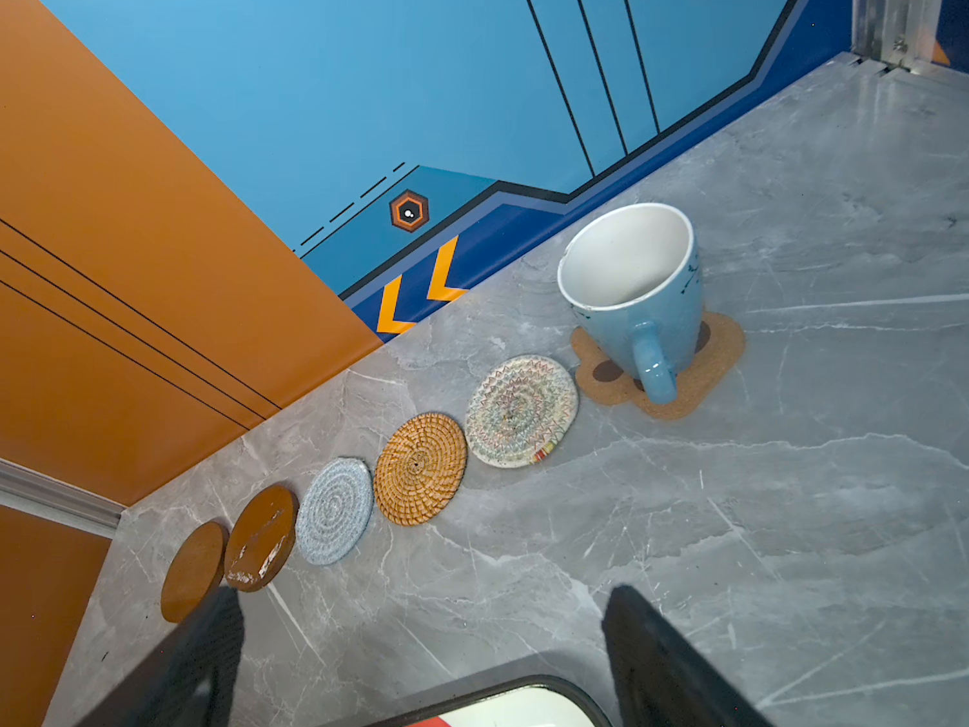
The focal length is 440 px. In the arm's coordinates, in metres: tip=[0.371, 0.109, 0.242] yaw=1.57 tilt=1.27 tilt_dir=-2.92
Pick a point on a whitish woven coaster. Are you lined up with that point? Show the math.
Whitish woven coaster: pixel (523, 406)
Where the gripper would land if lowered straight down: (665, 708)
Offset right in the image ≈ -0.046 m
Offset up in the image ≈ 0.204 m
Image right, in the arm's axes = (cos(yaw), sin(yaw)) = (cos(1.57), sin(1.57)) = (0.001, 1.000)
Image up, in the arm's axes = (-sin(yaw), cos(yaw)) = (-1.000, 0.001)
Move = offset right × image right + offset up × image up = -0.046 × (0.001, 1.000) + 0.204 × (-1.000, 0.001) = (-0.204, -0.046) m
Target = tip + move = (0.371, 0.109) + (-0.204, -0.046) = (0.167, 0.063) m
Distance to move = √((-0.204)² + (-0.046)²) = 0.209 m
Lined up (within 0.02 m)? 0.209 ≥ 0.02, so no
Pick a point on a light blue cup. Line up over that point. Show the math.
Light blue cup: pixel (630, 269)
Where the gripper would land if lowered straight down: (665, 708)
Offset right in the image ≈ 0.073 m, ignoring height (the point only appears left of the landing spot because of the viewpoint)
Offset up in the image ≈ 0.226 m
Image right, in the arm's axes = (cos(yaw), sin(yaw)) = (cos(1.57), sin(1.57)) = (0.001, 1.000)
Image up, in the arm's axes = (-sin(yaw), cos(yaw)) = (-1.000, 0.001)
Move = offset right × image right + offset up × image up = 0.073 × (0.001, 1.000) + 0.226 × (-1.000, 0.001) = (-0.226, 0.073) m
Target = tip + move = (0.371, 0.109) + (-0.226, 0.073) = (0.145, 0.182) m
Distance to move = √((-0.226)² + 0.073²) = 0.237 m
Lined up already (within 0.02 m)? 0.237 ≥ 0.02, so no
